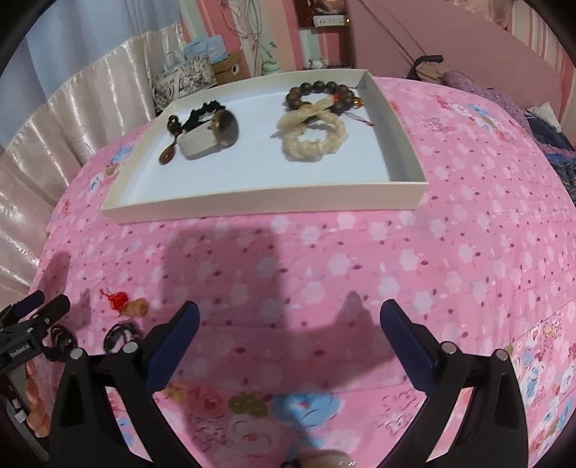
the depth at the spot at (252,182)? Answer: I'd say 8 inches.
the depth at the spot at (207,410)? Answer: I'd say 4 inches.
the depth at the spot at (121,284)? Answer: I'd say 7 inches.
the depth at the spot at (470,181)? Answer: I'd say 6 inches.
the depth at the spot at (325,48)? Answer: I'd say 32 inches.
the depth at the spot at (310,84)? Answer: I'd say 10 inches.
